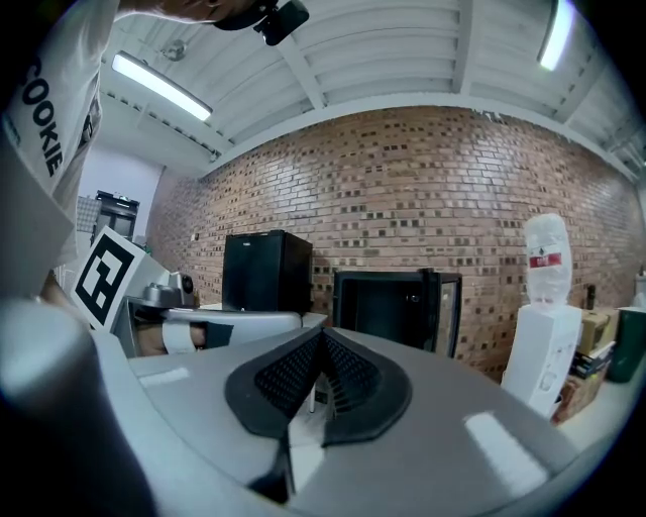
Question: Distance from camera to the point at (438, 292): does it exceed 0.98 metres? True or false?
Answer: false

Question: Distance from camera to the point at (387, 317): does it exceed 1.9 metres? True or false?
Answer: false

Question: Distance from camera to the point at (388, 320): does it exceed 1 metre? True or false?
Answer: false

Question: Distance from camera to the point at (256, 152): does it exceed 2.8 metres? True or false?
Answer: false

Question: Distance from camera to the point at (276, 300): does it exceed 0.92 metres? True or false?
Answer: false

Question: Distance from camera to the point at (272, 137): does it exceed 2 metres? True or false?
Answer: false

